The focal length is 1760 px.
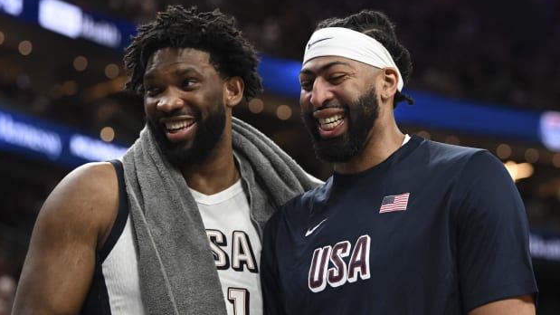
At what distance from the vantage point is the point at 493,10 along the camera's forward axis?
5410 cm

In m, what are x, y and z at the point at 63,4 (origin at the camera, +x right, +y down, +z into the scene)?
(-3.77, -2.66, 30.78)

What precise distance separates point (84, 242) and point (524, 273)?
141 centimetres

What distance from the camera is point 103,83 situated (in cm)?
3903

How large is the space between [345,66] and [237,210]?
79 centimetres

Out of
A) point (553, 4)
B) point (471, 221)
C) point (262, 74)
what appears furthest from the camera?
point (553, 4)

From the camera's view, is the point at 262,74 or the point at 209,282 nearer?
the point at 209,282

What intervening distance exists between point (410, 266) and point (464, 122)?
36.7m

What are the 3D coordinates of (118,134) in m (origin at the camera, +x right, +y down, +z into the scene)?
(-3.03, -0.43, 33.19)

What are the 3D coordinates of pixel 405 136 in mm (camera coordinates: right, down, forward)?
(446, -75, 6266)

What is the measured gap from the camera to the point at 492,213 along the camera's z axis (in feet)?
17.0

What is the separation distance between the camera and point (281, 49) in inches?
1457

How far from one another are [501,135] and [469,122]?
54.6 inches

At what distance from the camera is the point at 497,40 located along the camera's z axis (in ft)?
167

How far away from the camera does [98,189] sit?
5738mm

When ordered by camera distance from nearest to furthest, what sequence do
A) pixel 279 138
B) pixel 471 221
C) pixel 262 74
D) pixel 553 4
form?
pixel 471 221 → pixel 262 74 → pixel 279 138 → pixel 553 4

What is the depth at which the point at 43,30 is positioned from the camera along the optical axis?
31560 mm

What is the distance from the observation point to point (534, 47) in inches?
2093

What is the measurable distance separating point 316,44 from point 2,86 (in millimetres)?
24705

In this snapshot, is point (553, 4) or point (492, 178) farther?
point (553, 4)

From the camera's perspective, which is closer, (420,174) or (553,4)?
(420,174)

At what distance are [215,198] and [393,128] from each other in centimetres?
72

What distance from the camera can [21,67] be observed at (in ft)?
120
